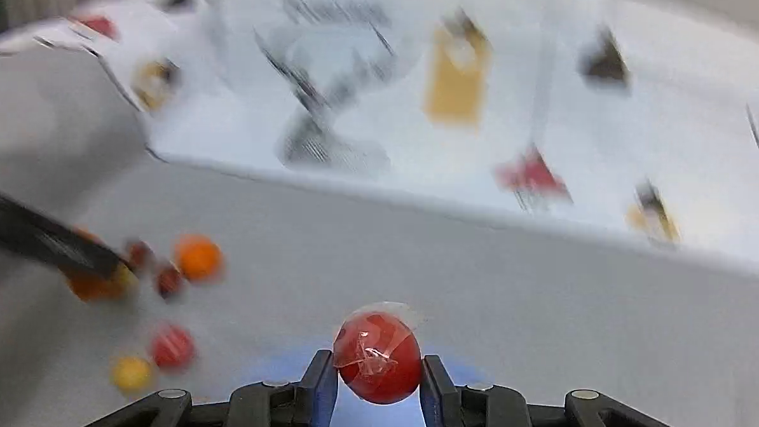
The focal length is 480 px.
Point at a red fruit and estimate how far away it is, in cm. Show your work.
Pixel: (377, 359)
Edges: (377, 312), (377, 403)
Apparent span = 403 - 312 = 91 px
True span ≈ 2.8 cm
Depth = focal length * true span / apparent span = 480 * 2.8 / 91 = 14.8 cm
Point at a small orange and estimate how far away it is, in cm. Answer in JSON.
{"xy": [198, 255], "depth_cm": 36.3}
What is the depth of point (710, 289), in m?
0.372
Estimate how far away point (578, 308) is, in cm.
35.8
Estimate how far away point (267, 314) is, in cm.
35.0
